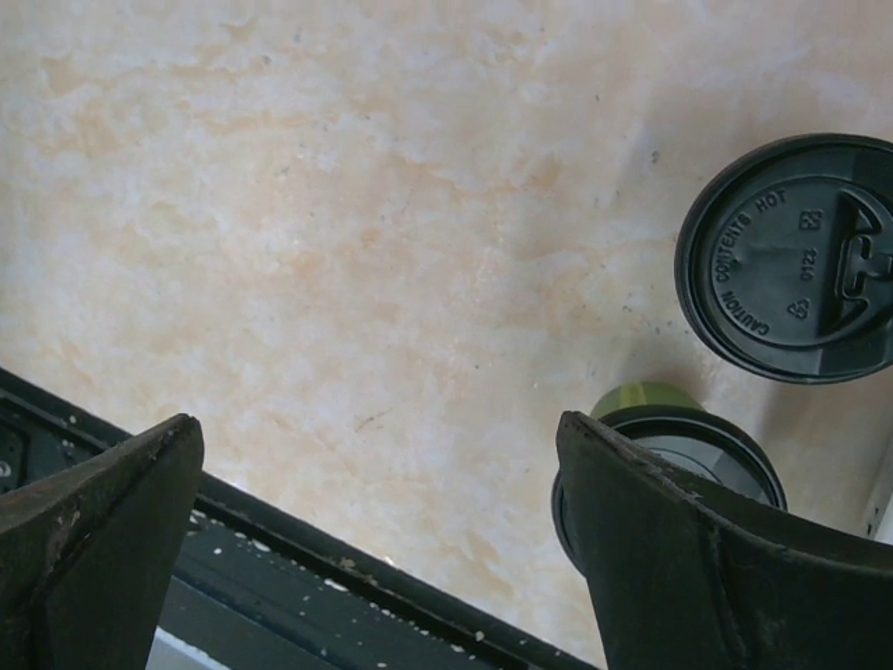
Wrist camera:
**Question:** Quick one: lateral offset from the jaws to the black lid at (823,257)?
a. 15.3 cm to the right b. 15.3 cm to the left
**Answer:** a. 15.3 cm to the right

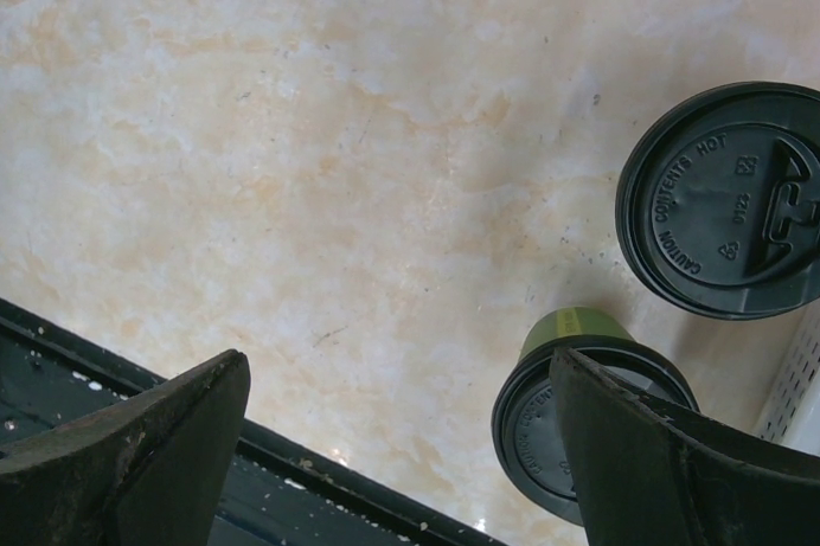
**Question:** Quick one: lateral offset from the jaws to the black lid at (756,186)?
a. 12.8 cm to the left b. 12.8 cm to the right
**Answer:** b. 12.8 cm to the right

